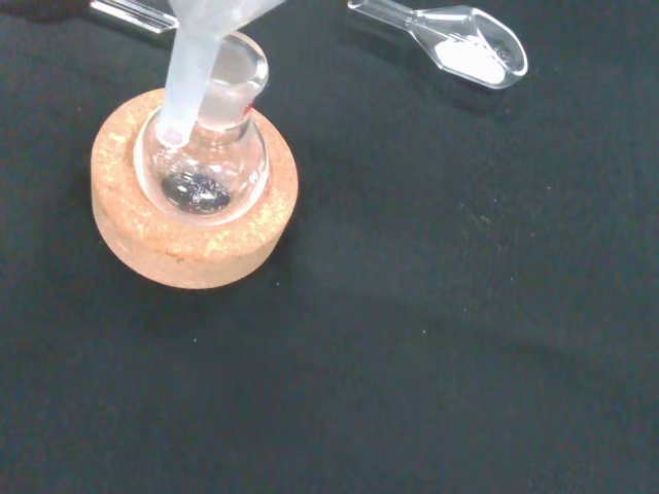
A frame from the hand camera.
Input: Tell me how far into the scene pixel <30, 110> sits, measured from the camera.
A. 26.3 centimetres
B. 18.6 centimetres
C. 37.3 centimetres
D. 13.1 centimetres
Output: A. 26.3 centimetres
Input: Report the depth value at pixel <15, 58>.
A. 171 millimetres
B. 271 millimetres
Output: B. 271 millimetres
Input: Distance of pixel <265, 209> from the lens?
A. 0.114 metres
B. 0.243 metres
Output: B. 0.243 metres
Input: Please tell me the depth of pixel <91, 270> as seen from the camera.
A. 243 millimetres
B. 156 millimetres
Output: A. 243 millimetres
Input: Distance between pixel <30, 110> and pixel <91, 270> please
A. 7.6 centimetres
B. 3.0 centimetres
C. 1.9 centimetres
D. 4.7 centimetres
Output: A. 7.6 centimetres
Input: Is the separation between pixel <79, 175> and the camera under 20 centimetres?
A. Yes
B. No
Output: B. No
